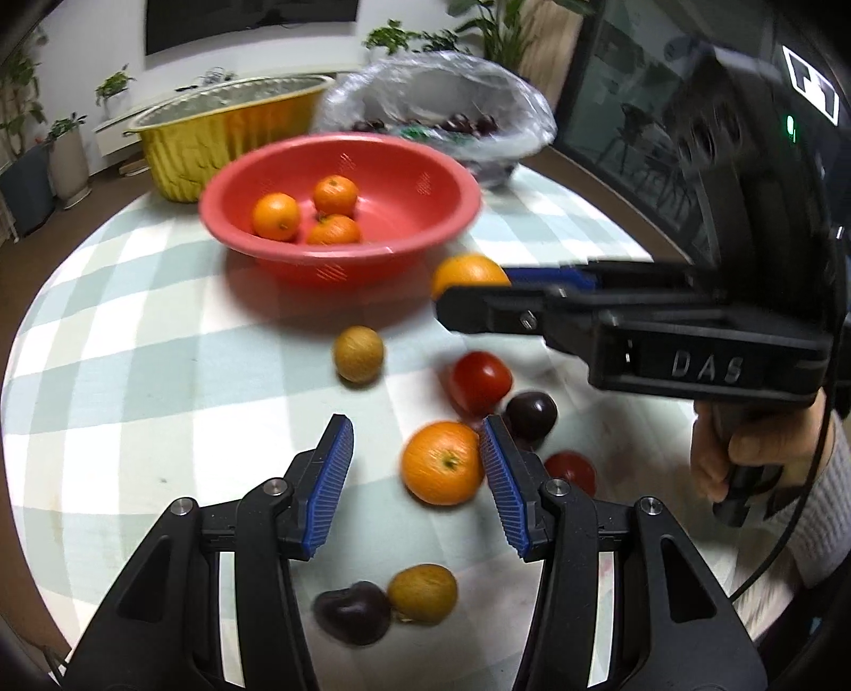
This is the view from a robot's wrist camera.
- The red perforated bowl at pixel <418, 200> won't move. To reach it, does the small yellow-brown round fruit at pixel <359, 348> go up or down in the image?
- up
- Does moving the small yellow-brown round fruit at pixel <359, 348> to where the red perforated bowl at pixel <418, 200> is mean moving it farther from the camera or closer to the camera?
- farther
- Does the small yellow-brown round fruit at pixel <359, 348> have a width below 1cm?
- no
